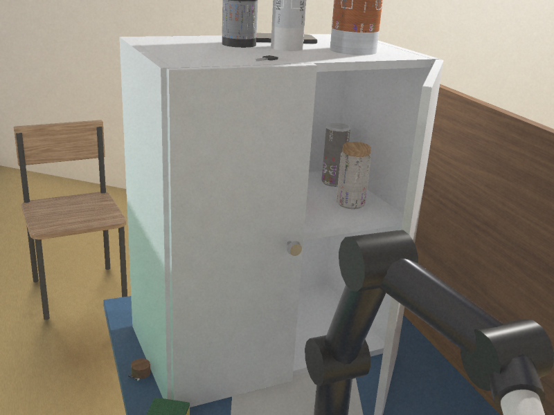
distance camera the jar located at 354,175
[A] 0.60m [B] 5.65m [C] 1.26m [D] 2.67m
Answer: C
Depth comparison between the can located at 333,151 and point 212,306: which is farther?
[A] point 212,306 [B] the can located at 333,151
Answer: B
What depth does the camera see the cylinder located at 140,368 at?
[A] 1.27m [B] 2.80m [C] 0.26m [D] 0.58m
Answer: A
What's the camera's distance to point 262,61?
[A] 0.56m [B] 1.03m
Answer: B
